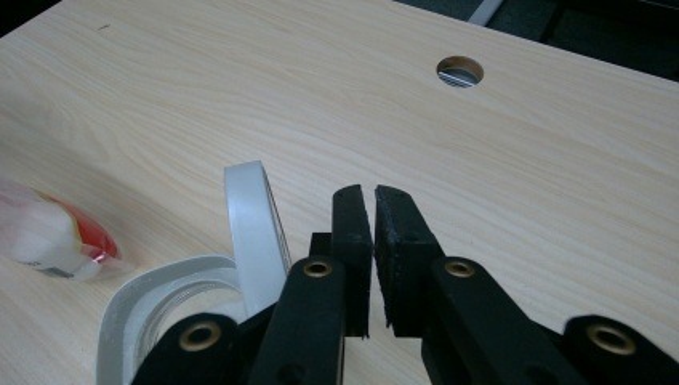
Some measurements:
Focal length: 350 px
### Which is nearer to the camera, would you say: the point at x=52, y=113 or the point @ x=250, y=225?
the point @ x=250, y=225

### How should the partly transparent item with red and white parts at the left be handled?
It should be grasped gently, so that it is not crushed.

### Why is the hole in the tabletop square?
The hole in the tabletop is round, not square.

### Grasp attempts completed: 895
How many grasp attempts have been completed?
895 grasp attempts

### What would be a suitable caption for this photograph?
Black gripper above a wood-grain desk

